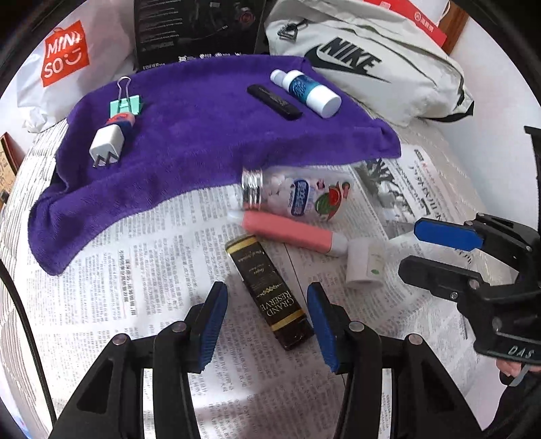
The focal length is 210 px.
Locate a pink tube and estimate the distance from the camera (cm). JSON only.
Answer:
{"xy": [290, 232], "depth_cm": 14.1}

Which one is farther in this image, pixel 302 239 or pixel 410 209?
pixel 410 209

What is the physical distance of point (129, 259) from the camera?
124 millimetres

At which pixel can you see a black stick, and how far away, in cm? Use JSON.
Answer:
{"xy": [274, 101], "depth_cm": 20.3}

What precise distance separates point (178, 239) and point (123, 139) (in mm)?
126

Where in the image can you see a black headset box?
(200, 30)

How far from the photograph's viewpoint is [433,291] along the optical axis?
0.086m

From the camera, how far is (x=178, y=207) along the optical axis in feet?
0.482

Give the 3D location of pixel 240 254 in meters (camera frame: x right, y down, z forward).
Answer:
(-0.018, 0.013, 0.132)

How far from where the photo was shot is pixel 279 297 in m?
0.122

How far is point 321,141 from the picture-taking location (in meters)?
0.162

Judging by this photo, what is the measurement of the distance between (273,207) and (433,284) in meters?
0.114

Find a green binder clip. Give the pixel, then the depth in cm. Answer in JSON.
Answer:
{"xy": [124, 104], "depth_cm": 16.4}

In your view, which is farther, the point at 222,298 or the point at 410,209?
the point at 410,209

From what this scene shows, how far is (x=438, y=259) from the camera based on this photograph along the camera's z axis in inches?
6.55

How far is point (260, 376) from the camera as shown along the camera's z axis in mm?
105

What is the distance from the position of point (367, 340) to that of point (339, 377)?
0.073 m

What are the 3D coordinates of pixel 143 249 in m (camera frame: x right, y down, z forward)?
(-0.089, 0.010, 0.130)

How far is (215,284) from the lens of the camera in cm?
11.2

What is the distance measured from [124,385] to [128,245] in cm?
11.0

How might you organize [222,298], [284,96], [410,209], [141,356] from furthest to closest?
[284,96], [410,209], [222,298], [141,356]

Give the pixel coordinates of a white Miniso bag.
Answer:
[64, 57]

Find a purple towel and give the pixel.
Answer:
(202, 142)
